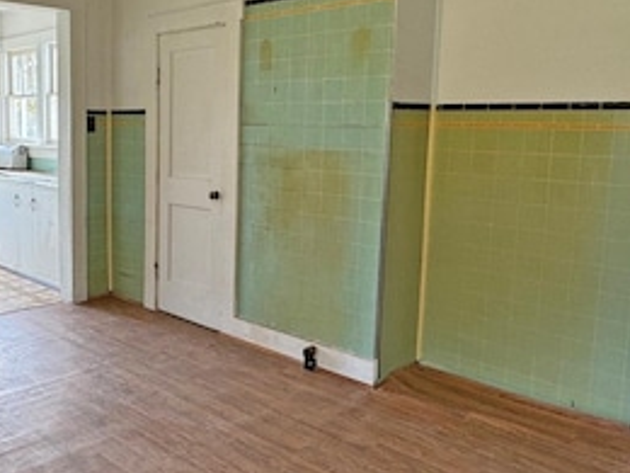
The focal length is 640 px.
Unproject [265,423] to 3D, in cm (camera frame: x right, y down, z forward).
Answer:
(-25, 82, 293)

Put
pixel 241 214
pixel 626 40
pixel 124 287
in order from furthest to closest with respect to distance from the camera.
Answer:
pixel 124 287
pixel 241 214
pixel 626 40

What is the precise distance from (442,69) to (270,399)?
1890 mm

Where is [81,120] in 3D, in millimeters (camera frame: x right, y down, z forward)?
(-1692, -838, 4349)

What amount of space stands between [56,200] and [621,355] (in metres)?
3.63

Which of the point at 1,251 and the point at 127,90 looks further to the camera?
the point at 1,251

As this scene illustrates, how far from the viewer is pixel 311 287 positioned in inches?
144

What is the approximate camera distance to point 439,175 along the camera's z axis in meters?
3.61

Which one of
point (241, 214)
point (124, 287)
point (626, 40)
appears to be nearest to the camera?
point (626, 40)

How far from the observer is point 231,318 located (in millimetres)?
4029

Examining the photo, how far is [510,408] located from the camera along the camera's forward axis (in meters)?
3.32

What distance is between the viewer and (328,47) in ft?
11.2

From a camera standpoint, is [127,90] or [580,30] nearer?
[580,30]

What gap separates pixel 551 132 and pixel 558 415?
1281 millimetres

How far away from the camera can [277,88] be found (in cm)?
366

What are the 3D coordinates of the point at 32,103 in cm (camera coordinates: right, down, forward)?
(-269, -127, 565)

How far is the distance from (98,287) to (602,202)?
3.26 metres

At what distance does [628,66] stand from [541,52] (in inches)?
14.0

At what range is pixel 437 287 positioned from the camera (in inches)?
145

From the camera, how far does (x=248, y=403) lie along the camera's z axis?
311 cm

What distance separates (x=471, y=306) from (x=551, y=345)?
39cm

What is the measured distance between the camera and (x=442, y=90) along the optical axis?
3546mm

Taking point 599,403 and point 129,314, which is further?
point 129,314
